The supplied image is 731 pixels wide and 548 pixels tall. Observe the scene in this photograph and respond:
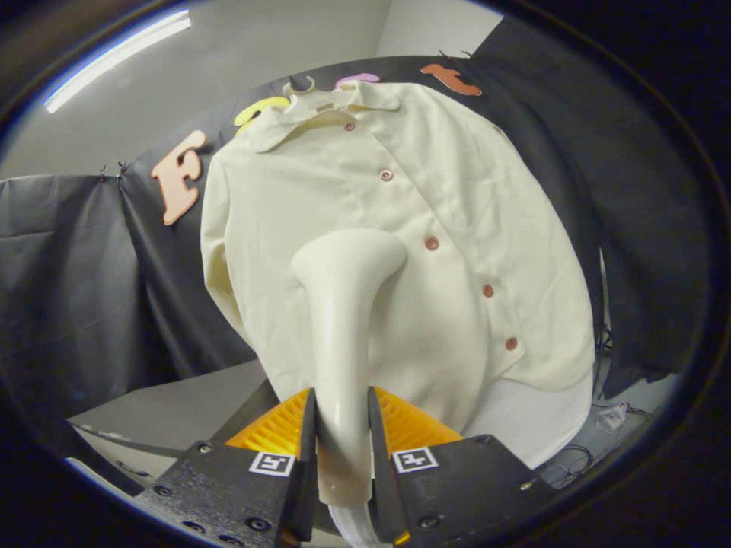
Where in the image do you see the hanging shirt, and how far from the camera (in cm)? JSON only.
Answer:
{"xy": [461, 228], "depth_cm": 25.1}

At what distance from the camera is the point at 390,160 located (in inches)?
10.28

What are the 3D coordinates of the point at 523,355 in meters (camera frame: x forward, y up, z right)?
(0.225, -0.100, 0.179)

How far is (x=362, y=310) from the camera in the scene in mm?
156

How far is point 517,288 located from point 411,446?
0.765ft

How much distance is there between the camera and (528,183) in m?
0.254

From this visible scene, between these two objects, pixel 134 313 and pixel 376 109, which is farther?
pixel 134 313

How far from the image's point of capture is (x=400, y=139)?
0.885 feet

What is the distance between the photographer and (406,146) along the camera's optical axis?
0.268 meters

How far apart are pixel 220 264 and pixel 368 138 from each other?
24.8 centimetres

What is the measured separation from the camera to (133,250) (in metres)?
0.521

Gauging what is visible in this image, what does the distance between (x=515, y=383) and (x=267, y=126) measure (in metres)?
0.483

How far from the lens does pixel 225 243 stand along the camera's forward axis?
0.251 metres

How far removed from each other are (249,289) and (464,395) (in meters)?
0.262

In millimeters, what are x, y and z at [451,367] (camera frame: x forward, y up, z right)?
(223, -105, 88)

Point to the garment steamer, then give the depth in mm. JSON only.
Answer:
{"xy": [343, 320], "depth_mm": 146}

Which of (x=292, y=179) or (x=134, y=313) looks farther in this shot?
(x=134, y=313)

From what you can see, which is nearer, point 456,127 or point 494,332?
point 494,332

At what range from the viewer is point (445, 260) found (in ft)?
0.793
